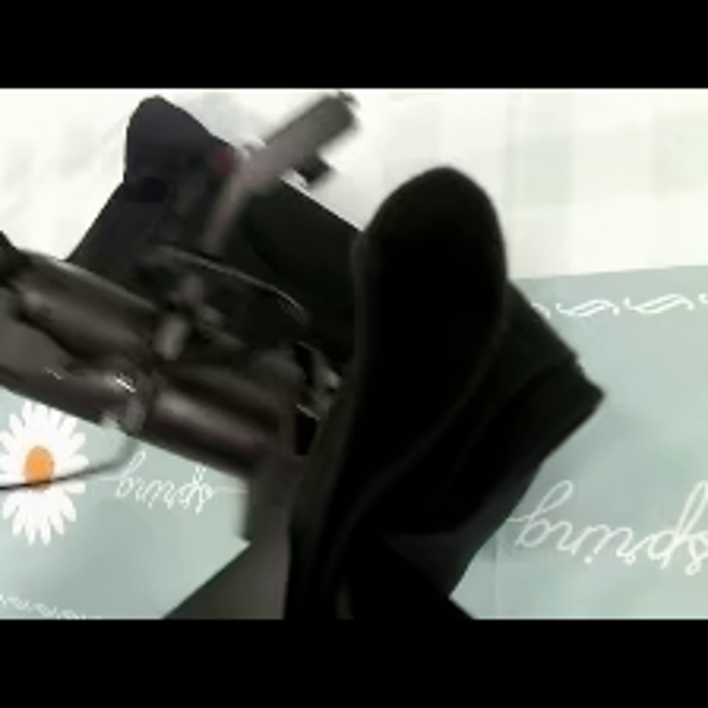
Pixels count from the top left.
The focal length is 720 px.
| the point at (124, 598) distance from viewpoint | 55.9 cm |
| the point at (557, 169) depth (from camera) | 40.5 cm |
| lens-to-point at (153, 573) distance | 54.5 cm |
| lens-to-point at (598, 428) distance | 38.1 cm |
| nearest pick (the point at (42, 241), the point at (624, 535)) | the point at (624, 535) |
| viewer distance to the point at (513, 203) | 41.6 cm |
| distance the point at (124, 598) to the point at (624, 535) | 36.7 cm |
